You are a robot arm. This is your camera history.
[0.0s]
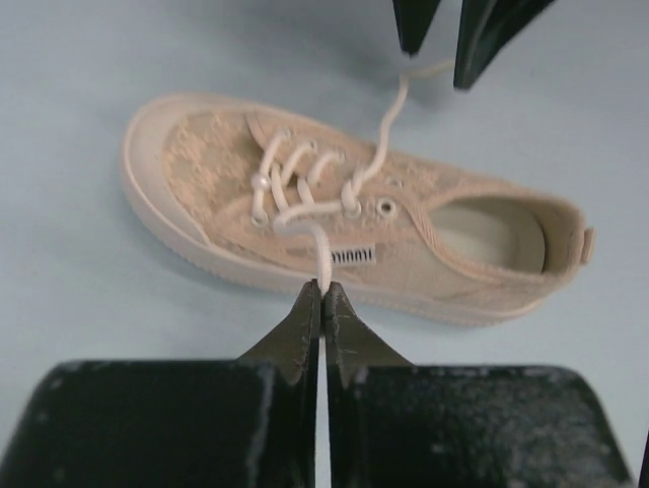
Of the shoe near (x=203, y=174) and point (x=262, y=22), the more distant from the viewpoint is point (x=262, y=22).
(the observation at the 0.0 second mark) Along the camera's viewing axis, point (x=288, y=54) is 0.267m out.
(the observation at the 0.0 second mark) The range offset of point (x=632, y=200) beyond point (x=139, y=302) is 0.036m.
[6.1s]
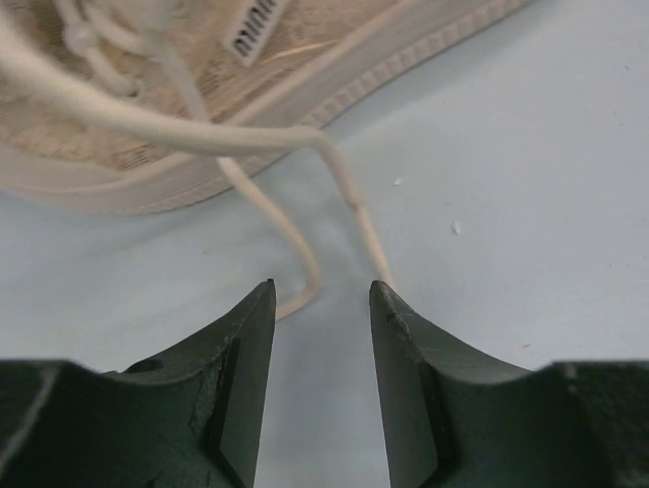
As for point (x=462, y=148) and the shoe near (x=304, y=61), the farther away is point (x=462, y=148).
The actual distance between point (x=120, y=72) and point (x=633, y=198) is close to 0.175m.
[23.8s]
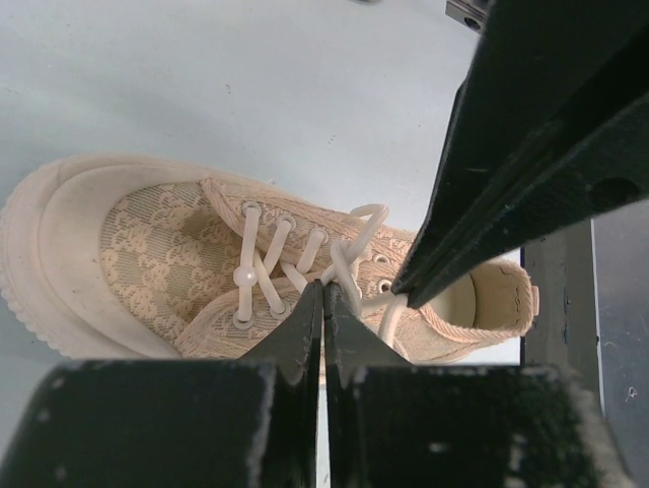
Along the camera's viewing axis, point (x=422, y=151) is 0.314m out.
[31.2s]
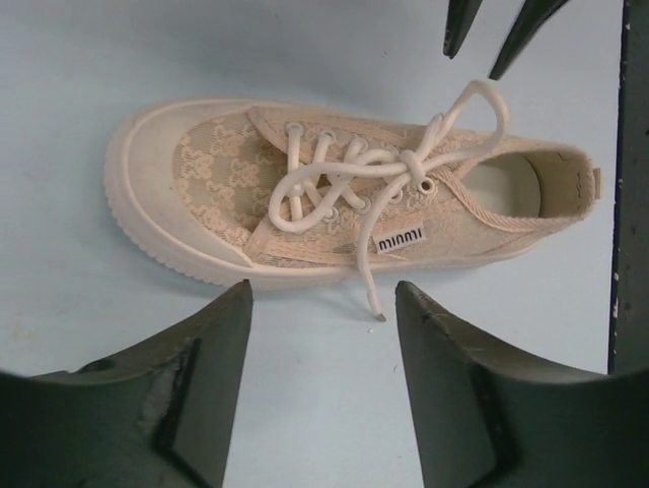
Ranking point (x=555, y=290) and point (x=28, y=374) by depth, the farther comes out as point (x=555, y=290).
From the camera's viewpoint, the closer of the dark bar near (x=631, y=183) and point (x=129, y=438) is point (x=129, y=438).
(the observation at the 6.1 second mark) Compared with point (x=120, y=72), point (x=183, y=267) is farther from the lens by 0.068m.
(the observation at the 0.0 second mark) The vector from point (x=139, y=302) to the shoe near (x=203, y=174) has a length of 0.088m.
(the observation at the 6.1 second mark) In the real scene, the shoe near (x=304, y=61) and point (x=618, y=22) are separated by 0.108m, point to point.
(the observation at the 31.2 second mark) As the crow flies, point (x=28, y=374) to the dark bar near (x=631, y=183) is 0.437m.
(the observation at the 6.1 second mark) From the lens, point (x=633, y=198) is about 0.139m away.
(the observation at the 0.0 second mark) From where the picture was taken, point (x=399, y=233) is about 0.179m away.
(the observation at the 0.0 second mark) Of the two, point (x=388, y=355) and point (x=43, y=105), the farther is point (x=43, y=105).
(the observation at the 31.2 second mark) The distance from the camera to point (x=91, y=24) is 0.214m.
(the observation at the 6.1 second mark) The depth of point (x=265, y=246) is 0.174m.
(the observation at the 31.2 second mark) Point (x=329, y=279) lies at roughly 0.208m from the camera.
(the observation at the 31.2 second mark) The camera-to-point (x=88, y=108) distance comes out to 0.210m.
